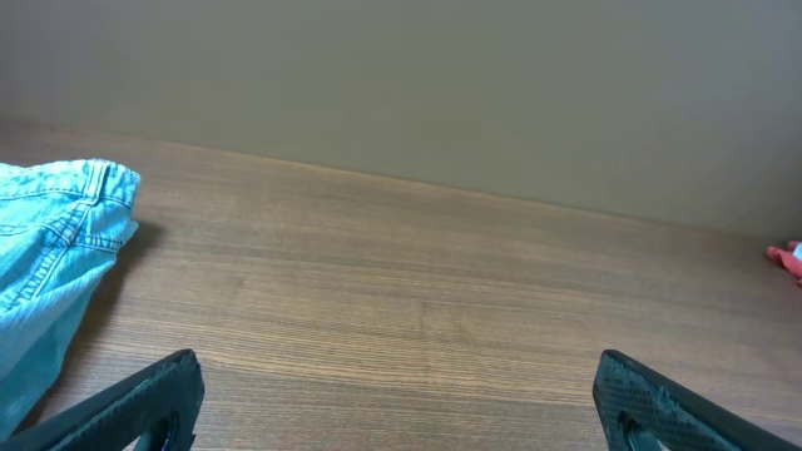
From the hand's current position, the denim at (68, 226) is to the left.
The z-distance from the camera to the denim at (68, 226) is 30.0 cm.
